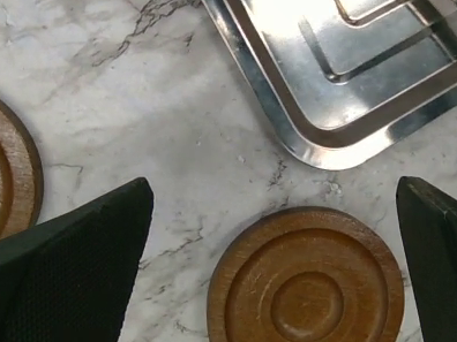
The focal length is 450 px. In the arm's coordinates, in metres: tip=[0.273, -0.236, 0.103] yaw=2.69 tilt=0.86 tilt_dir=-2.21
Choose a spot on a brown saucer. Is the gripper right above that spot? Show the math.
Brown saucer: at (306, 301)
Spot straight below the gripper: (244, 159)
Error right in the image ~ 0.032 m
Error up in the image ~ -0.078 m
Image right, in the arm's axes = (cos(yaw), sin(yaw)) = (cos(2.69), sin(2.69)) = (-0.900, 0.436)
Image up, in the arm's axes = (-sin(yaw), cos(yaw)) = (-0.436, -0.900)
Move = error right * image right + error up * image up = 0.032 * (-0.900, 0.436) + (-0.078) * (-0.436, -0.900) = (0.005, 0.084) m
Target = tip + move = (0.273, -0.236) + (0.005, 0.084) = (0.278, -0.152) m
Distance to move = sqrt(0.005**2 + 0.084**2) = 0.084 m
Lined up (within 0.02 m)? 0.084 >= 0.02, so no
